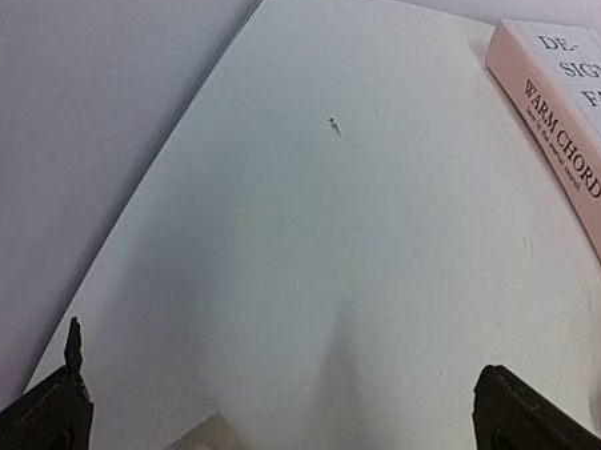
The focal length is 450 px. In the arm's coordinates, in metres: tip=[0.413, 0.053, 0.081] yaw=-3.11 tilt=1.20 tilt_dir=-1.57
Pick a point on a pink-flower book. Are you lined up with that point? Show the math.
Pink-flower book: at (599, 153)
Where the gripper would land, going straight down: (269, 446)
Gap right in the image ~ 0.184 m
Gap up in the image ~ 0.131 m
Image right, in the arm's axes = (cos(yaw), sin(yaw)) = (cos(-3.11), sin(-3.11)) = (-1.000, -0.032)
Image up, in the arm's axes = (-sin(yaw), cos(yaw)) = (0.032, -1.000)
Move = gap right * image right + gap up * image up = 0.184 * (-1.000, -0.032) + 0.131 * (0.032, -1.000) = (-0.180, -0.137) m
New position = tip + move = (0.413, 0.053) + (-0.180, -0.137) = (0.233, -0.084) m
Length of the move = sqrt((-0.180)**2 + (-0.137)**2) = 0.226 m
Lined up (within 0.02 m)? 0.226 >= 0.02, so no
